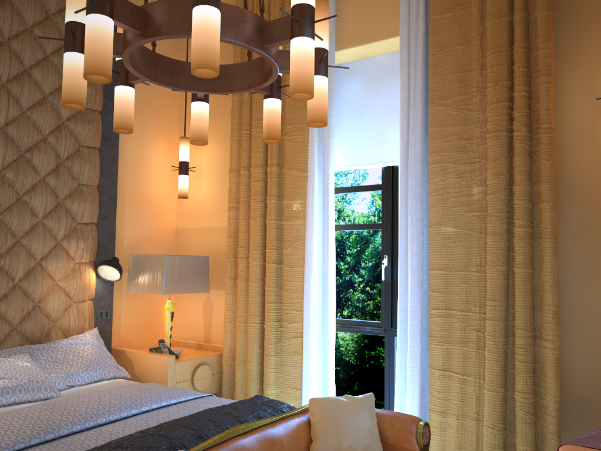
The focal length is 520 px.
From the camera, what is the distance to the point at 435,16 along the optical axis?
11.2ft

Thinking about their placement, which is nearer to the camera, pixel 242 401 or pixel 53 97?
pixel 242 401

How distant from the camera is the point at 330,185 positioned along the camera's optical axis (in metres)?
3.83

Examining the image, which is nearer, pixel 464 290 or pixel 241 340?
pixel 464 290

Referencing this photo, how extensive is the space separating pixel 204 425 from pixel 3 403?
1.30 meters

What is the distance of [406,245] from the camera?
11.4 ft

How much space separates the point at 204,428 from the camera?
239 centimetres

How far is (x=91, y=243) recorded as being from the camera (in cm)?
394

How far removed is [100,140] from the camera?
4045 mm

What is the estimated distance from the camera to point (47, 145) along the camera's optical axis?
3.68 m

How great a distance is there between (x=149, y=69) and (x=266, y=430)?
1.69 metres

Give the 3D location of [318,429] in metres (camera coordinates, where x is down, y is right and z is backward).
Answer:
(0.96, 0.09, -2.58)

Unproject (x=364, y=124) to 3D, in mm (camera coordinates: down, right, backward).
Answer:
(-874, 501, -4053)

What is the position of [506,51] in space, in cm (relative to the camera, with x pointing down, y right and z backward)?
(-110, 122, -308)

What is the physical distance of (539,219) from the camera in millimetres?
2989

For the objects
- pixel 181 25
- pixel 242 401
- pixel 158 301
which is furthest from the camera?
pixel 158 301

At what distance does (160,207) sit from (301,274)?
5.20ft

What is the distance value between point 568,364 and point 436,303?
0.81m

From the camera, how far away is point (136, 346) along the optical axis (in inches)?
173

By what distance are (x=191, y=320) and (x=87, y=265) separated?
1090 mm

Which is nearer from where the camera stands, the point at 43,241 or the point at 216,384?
the point at 43,241

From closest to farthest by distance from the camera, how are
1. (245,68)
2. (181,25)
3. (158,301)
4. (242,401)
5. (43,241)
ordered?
(181,25) → (245,68) → (242,401) → (43,241) → (158,301)

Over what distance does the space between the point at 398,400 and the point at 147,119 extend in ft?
10.2
